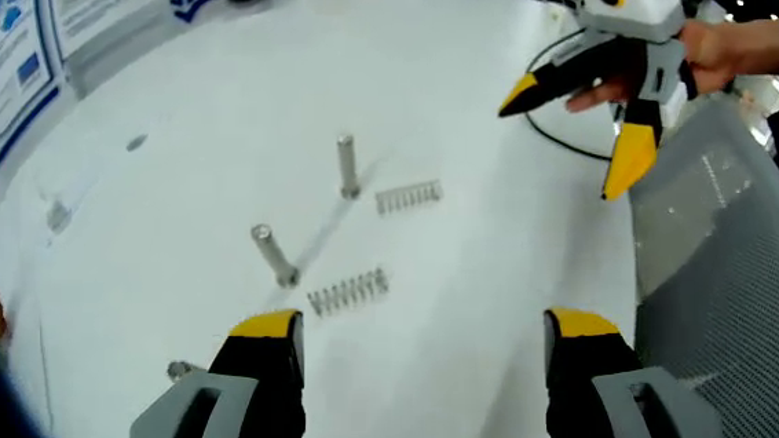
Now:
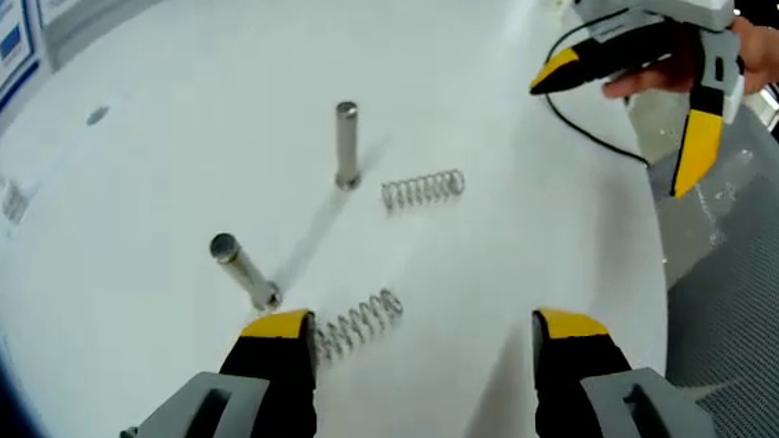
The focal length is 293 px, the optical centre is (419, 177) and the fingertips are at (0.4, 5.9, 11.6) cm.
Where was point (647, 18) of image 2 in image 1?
[600, 37]
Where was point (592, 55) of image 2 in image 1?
[549, 79]
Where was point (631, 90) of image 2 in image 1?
[590, 104]
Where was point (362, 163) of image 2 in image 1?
[361, 178]
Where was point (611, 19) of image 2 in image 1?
[571, 40]
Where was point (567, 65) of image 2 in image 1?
[528, 89]
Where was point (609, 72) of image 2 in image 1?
[566, 91]
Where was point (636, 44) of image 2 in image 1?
[587, 63]
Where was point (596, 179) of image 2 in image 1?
[571, 185]
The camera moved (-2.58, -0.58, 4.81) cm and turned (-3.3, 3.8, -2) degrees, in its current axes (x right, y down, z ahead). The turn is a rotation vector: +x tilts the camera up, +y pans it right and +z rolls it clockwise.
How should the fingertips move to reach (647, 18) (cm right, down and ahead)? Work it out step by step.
In image 1: (600, 37)
Lens distortion: too large to triangulate
Estimated depth: about 14.4 cm
Right of the camera: about 17.1 cm
Down from the camera: about -11.9 cm
Offset = (right, down, depth) - fingertips = (17.1, -11.9, 14.4) - (0.4, 5.9, 11.6) = (16.7, -17.8, 2.8) cm
Between the fingers? no
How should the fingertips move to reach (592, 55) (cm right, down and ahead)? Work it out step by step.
In image 1: (549, 79)
Lens distortion: too large to triangulate
Estimated depth: about 17.3 cm
Right of the camera: about 12.7 cm
Down from the camera: about -8.9 cm
Offset = (right, down, depth) - fingertips = (12.7, -8.9, 17.3) - (0.4, 5.9, 11.6) = (12.3, -14.8, 5.7) cm
Between the fingers? no
